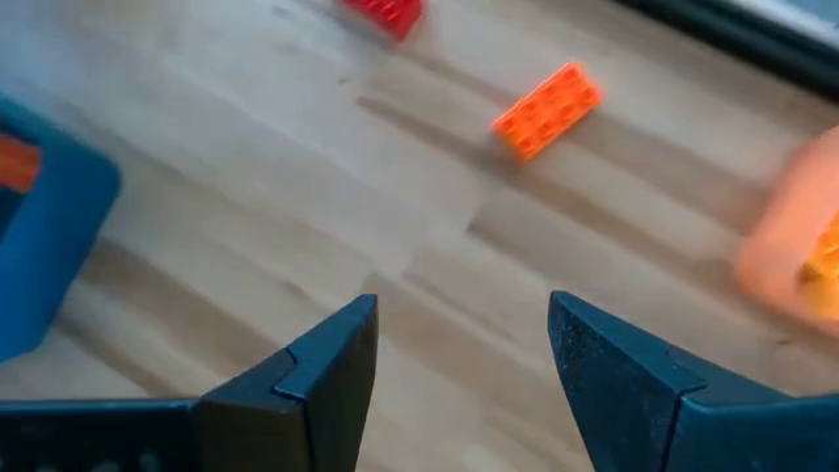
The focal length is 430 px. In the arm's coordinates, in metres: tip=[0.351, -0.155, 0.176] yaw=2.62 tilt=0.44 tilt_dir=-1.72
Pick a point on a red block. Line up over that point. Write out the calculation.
Red block: pixel (391, 19)
Where the gripper would land: (488, 275)
Error right in the picture ≈ -0.065 m
Error up in the picture ≈ 0.174 m
Picture right, in the arm's axes = (cos(yaw), sin(yaw)) = (cos(2.62), sin(2.62)) = (-0.867, 0.498)
Picture up, in the arm's axes = (-sin(yaw), cos(yaw)) = (-0.498, -0.867)
Move = error right * picture right + error up * picture up = -0.065 * (-0.867, 0.498) + 0.174 * (-0.498, -0.867) = (-0.030, -0.183) m
Target = tip + move = (0.351, -0.155) + (-0.030, -0.183) = (0.321, -0.338) m
Distance to move = sqrt((-0.030)^2 + (-0.183)^2) = 0.185 m
Already lined up (within 0.02 m)? 0.185 >= 0.02, so no
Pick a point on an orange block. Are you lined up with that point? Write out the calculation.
Orange block: pixel (557, 104)
Where the gripper would land: (488, 275)
Error right in the picture ≈ 0.044 m
Error up in the picture ≈ 0.110 m
Picture right, in the arm's axes = (cos(yaw), sin(yaw)) = (cos(2.62), sin(2.62)) = (-0.867, 0.498)
Picture up, in the arm's axes = (-sin(yaw), cos(yaw)) = (-0.498, -0.867)
Move = error right * picture right + error up * picture up = 0.044 * (-0.867, 0.498) + 0.110 * (-0.498, -0.867) = (-0.093, -0.073) m
Target = tip + move = (0.351, -0.155) + (-0.093, -0.073) = (0.258, -0.228) m
Distance to move = sqrt((-0.093)^2 + (-0.073)^2) = 0.118 m
Lined up (within 0.02 m)? 0.118 >= 0.02, so no
